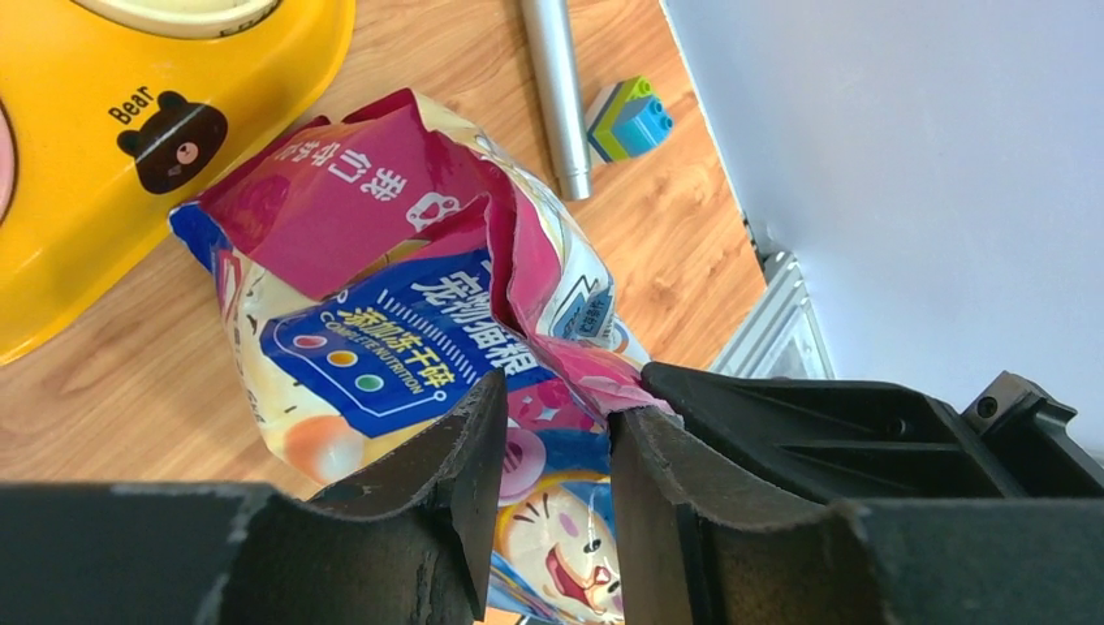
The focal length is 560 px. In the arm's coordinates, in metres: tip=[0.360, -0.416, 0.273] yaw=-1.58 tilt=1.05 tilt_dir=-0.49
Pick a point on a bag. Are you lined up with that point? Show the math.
Bag: pixel (391, 306)
Going straight down, the gripper lands at: (408, 357)
Offset right in the image ≈ -0.010 m
Offset up in the image ≈ 0.020 m
Image right, in the arm's axes = (cos(yaw), sin(yaw)) = (cos(-1.58), sin(-1.58)) = (-0.009, -1.000)
Image up, in the arm's axes = (-sin(yaw), cos(yaw)) = (1.000, -0.009)
Move = offset right * image right + offset up * image up = -0.010 * (-0.009, -1.000) + 0.020 * (1.000, -0.009) = (0.020, 0.010) m
Target = tip + move = (0.360, -0.416) + (0.020, 0.010) = (0.380, -0.406) m
Distance to move = sqrt(0.020^2 + 0.010^2) = 0.022 m
Lined up (within 0.02 m)? 0.022 >= 0.02, so no
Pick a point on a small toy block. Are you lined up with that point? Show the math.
Small toy block: pixel (628, 117)
Going straight down, the gripper lands at: (408, 357)
Offset right in the image ≈ 0.219 m
Offset up in the image ≈ 0.168 m
Image right, in the arm's axes = (cos(yaw), sin(yaw)) = (cos(-1.58), sin(-1.58)) = (-0.009, -1.000)
Image up, in the arm's axes = (-sin(yaw), cos(yaw)) = (1.000, -0.009)
Move = offset right * image right + offset up * image up = 0.219 * (-0.009, -1.000) + 0.168 * (1.000, -0.009) = (0.166, -0.221) m
Target = tip + move = (0.360, -0.416) + (0.166, -0.221) = (0.526, -0.637) m
Distance to move = sqrt(0.166^2 + (-0.221)^2) = 0.276 m
Lined up (within 0.02 m)? 0.276 >= 0.02, so no
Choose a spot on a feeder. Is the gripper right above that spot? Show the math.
Feeder: pixel (78, 195)
Going straight down, the gripper lands at: (408, 357)
Offset right in the image ≈ -0.105 m
Offset up in the image ≈ 0.067 m
Image right, in the arm's axes = (cos(yaw), sin(yaw)) = (cos(-1.58), sin(-1.58)) = (-0.009, -1.000)
Image up, in the arm's axes = (-sin(yaw), cos(yaw)) = (1.000, -0.009)
Move = offset right * image right + offset up * image up = -0.105 * (-0.009, -1.000) + 0.067 * (1.000, -0.009) = (0.068, 0.104) m
Target = tip + move = (0.360, -0.416) + (0.068, 0.104) = (0.428, -0.312) m
Distance to move = sqrt(0.068^2 + 0.104^2) = 0.124 m
Lined up (within 0.02 m)? 0.124 >= 0.02, so no
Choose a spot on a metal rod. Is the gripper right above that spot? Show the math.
Metal rod: pixel (557, 98)
Going straight down, the gripper lands at: (408, 357)
Offset right in the image ≈ 0.178 m
Offset up in the image ≈ 0.184 m
Image right, in the arm's axes = (cos(yaw), sin(yaw)) = (cos(-1.58), sin(-1.58)) = (-0.009, -1.000)
Image up, in the arm's axes = (-sin(yaw), cos(yaw)) = (1.000, -0.009)
Move = offset right * image right + offset up * image up = 0.178 * (-0.009, -1.000) + 0.184 * (1.000, -0.009) = (0.182, -0.180) m
Target = tip + move = (0.360, -0.416) + (0.182, -0.180) = (0.542, -0.596) m
Distance to move = sqrt(0.182^2 + (-0.180)^2) = 0.256 m
Lined up (within 0.02 m)? 0.256 >= 0.02, so no
